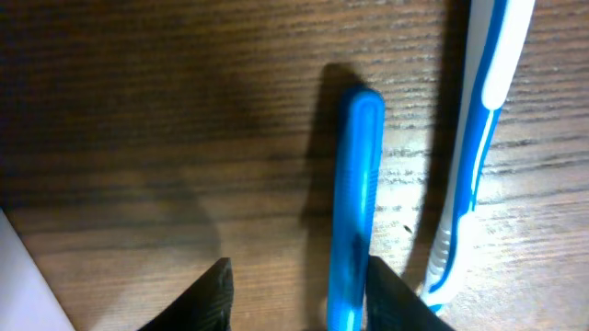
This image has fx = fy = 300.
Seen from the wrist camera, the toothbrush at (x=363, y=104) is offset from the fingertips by 18 millimetres right.
